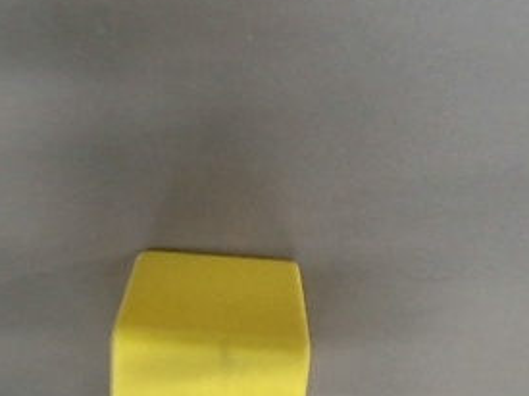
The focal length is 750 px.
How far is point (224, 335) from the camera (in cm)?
19.4
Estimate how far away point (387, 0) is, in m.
0.211
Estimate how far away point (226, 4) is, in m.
0.214
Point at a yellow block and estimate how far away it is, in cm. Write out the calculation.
Position in the image: (210, 352)
Endpoints: (112, 369), (306, 383)
Apparent span = √((306 - 112)² + (383 - 369)²) = 195 px
True span ≈ 5.1 cm
Depth = focal length × true span / apparent span = 750 × 5.1 / 195 = 19.6 cm
